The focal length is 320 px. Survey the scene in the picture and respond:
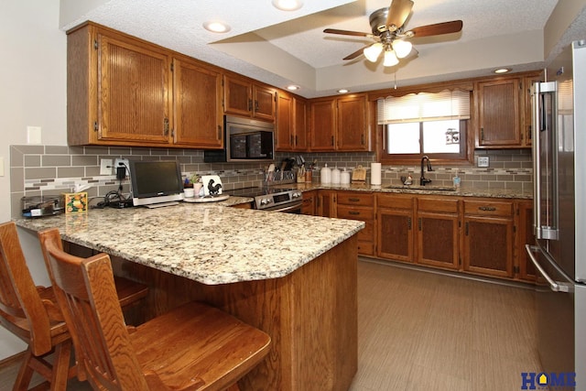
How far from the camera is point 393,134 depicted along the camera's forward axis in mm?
4195

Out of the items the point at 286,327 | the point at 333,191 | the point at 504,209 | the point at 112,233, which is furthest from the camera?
the point at 333,191

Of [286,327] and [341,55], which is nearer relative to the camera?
[286,327]

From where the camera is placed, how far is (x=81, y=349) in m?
0.99

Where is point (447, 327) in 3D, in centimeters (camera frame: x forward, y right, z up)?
(233, 114, -97)

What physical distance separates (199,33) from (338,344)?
7.24ft

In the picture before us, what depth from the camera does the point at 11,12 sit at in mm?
1950

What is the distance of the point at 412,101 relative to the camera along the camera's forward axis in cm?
394

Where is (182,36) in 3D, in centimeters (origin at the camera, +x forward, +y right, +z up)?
(229, -80, 116)

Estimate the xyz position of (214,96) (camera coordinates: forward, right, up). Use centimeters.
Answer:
(297, -74, 93)

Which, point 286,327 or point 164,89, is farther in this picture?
point 164,89

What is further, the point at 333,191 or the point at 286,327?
the point at 333,191

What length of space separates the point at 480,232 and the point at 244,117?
267 centimetres

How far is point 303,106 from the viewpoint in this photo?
4426mm

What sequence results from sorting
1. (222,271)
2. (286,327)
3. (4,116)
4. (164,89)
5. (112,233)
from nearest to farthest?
(222,271), (286,327), (112,233), (4,116), (164,89)

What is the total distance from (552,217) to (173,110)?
2.60m

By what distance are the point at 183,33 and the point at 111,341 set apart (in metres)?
2.15

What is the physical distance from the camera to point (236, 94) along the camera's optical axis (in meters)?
3.23

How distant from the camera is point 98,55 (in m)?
2.08

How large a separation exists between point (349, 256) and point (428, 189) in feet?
7.95

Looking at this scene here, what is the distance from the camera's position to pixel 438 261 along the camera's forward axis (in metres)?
3.38

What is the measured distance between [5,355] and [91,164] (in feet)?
4.36

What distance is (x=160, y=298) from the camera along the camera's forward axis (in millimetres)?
1615
